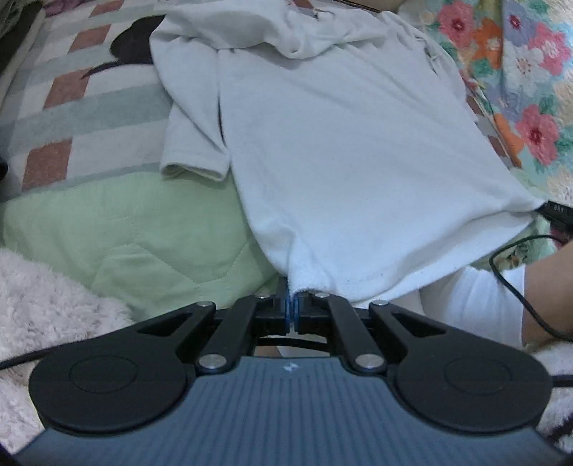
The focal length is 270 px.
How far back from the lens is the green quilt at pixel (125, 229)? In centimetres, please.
19.8 centimetres

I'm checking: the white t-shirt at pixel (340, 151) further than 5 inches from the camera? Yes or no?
Yes

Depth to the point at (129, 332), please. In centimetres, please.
6.6 centimetres

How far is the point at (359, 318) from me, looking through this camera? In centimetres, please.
8.5 centimetres

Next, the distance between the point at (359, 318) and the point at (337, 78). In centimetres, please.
34.4 centimetres

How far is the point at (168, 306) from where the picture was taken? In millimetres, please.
192 millimetres

